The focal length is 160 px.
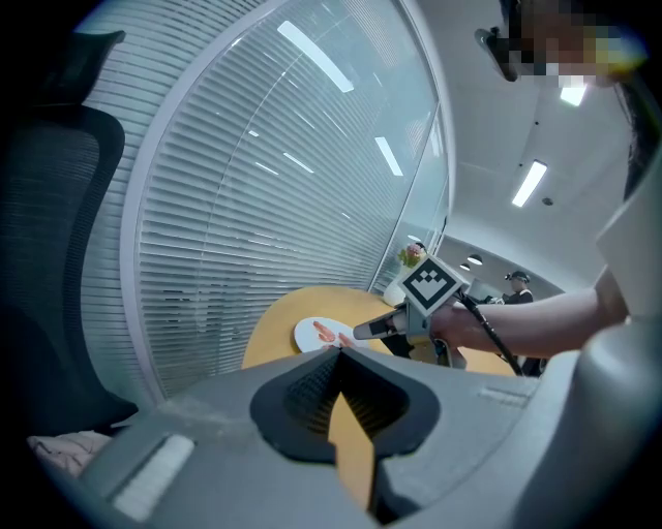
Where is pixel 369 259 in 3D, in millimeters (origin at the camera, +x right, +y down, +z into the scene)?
(210, -35, 877)

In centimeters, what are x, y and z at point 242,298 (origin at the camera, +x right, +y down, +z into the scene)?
(-27.0, 9.7, 42.4)

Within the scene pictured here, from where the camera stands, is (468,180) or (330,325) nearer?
(330,325)

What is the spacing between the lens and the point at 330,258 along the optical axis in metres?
0.638

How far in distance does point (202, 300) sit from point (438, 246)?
397.9cm

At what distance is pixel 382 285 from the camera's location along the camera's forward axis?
1.141 m

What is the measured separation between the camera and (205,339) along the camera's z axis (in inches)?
14.64

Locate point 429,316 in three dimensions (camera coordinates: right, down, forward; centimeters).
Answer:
(11.6, 6.1, 16.5)

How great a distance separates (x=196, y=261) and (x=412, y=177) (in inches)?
45.43

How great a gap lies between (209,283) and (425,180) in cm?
148.2

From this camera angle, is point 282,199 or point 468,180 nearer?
point 282,199

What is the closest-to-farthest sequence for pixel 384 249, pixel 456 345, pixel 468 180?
pixel 456 345, pixel 384 249, pixel 468 180

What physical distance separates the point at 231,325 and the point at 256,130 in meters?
0.547

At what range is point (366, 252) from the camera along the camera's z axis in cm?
82.1

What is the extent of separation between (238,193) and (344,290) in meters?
0.513

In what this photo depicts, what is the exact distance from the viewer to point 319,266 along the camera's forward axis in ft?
1.986

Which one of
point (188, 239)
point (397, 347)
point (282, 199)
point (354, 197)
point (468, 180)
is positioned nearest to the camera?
point (397, 347)

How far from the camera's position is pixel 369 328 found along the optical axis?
0.781 ft

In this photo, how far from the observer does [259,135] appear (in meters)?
0.281

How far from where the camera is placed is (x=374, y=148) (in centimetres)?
54.7

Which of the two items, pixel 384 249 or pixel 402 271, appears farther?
pixel 384 249

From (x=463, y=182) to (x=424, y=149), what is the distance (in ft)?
9.119

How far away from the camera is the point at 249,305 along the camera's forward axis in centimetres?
45.1
